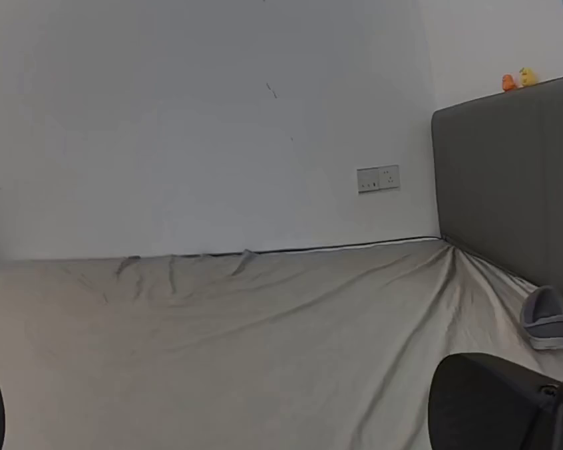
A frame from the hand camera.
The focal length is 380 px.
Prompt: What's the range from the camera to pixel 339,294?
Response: 1.04 meters

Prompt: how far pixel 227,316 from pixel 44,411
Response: 0.51 meters

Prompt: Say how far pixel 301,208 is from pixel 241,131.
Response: 0.39 meters

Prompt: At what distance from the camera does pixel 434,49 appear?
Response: 1.36 meters

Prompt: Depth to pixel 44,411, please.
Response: 0.54 meters

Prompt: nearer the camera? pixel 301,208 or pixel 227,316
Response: pixel 227,316

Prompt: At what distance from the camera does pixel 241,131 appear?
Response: 1.48 meters

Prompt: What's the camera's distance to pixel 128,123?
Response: 1.46 meters

